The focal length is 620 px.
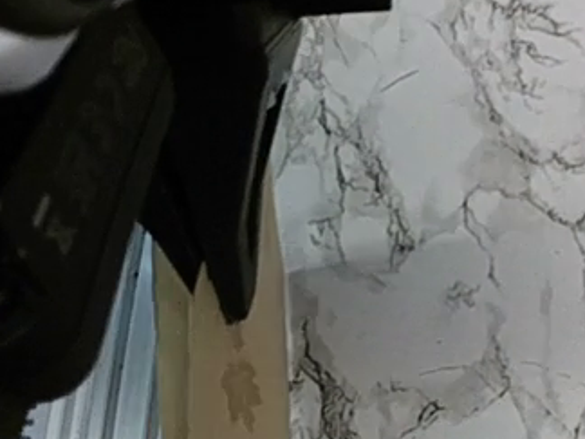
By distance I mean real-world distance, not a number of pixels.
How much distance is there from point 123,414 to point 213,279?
216mm

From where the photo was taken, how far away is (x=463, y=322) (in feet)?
0.951

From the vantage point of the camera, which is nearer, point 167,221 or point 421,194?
point 167,221

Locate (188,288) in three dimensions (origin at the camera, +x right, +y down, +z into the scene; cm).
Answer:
(-2.5, 1.6, 14.8)

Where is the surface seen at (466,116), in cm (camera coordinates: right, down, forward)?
(10.1, -6.0, 35.0)

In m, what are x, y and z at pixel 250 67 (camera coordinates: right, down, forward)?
(-0.008, -0.027, 0.110)

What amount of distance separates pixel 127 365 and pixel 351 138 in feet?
0.612

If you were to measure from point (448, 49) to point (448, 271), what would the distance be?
0.156 meters

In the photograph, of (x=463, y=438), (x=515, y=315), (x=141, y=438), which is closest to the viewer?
(x=463, y=438)

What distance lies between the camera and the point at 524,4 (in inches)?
15.02

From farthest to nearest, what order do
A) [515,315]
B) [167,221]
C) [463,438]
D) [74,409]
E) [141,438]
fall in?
[74,409]
[141,438]
[515,315]
[463,438]
[167,221]

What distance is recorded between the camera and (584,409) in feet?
0.816

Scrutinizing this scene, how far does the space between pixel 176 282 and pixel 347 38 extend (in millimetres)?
307

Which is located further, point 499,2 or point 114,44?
point 499,2

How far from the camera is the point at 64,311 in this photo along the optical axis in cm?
5.2

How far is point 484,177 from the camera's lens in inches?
12.83

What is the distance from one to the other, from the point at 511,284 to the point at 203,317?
19.2 centimetres

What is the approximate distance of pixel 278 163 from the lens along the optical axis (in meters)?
0.378

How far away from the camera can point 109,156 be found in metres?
0.060

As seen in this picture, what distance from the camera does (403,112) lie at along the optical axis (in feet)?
1.202

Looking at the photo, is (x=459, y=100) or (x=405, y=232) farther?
(x=459, y=100)

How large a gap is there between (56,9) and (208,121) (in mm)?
72

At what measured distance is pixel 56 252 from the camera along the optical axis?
51 mm
